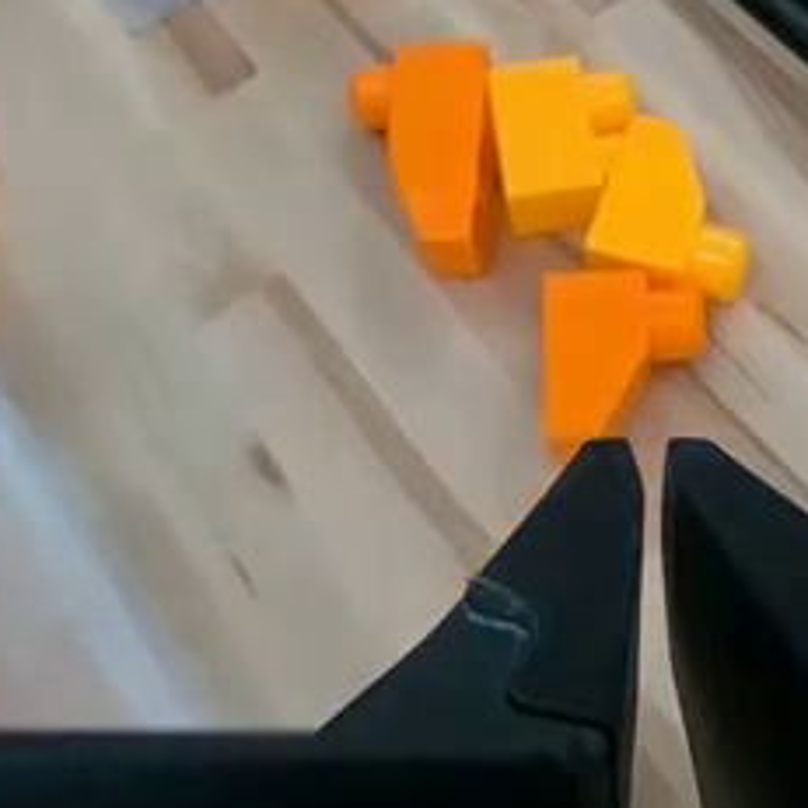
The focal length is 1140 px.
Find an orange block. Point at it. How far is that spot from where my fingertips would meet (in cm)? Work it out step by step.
Where the fingertips would meet: at (673, 496), depth ≈ 10.9 cm
Orange block: at (624, 323), depth ≈ 40.3 cm
Forward = object depth − fingertip depth = 40.3 − 10.9 = 29.4 cm
Right of the fingertips ≈ 1.1 cm
Down from the fingertips ≈ -1.1 cm
Total distance = √(forward² + right² + down²) = √(29.4² + 1.1² + (-1.1)²) = 29.4 cm
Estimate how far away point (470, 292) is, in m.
0.450
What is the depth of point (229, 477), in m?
0.423
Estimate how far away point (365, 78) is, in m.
0.473
